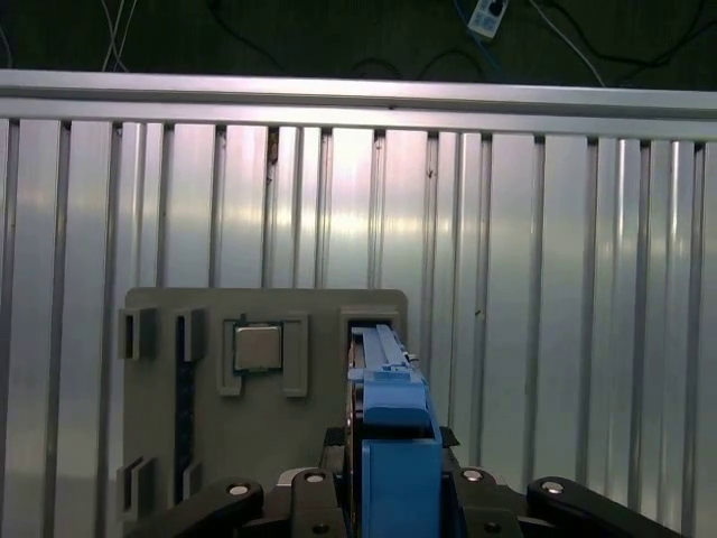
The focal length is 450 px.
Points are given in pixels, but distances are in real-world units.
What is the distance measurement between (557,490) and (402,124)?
278 millimetres

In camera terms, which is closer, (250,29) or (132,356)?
(132,356)

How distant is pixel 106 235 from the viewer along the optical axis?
13.11 inches

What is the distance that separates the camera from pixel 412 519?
0.113 metres

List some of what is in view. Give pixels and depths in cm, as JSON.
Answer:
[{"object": "small chip", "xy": [259, 349], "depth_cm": 31.4}]

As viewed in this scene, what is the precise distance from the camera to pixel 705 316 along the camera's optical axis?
1.072 ft

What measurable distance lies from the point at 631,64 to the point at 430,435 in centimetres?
141.3

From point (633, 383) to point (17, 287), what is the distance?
0.470 meters

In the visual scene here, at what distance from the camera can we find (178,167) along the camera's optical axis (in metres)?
0.334

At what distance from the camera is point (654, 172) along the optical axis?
330mm

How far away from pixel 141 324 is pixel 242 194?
4.60 inches

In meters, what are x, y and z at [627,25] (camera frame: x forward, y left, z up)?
(1.177, -0.728, 0.671)

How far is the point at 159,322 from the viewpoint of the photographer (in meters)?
0.320

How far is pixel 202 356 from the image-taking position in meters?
0.320

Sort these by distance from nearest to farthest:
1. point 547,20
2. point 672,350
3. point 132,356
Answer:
point 132,356, point 672,350, point 547,20

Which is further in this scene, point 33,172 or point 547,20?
point 547,20

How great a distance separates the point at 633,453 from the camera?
32.9 cm

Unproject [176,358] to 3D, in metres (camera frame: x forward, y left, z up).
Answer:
(0.298, 0.121, -0.056)
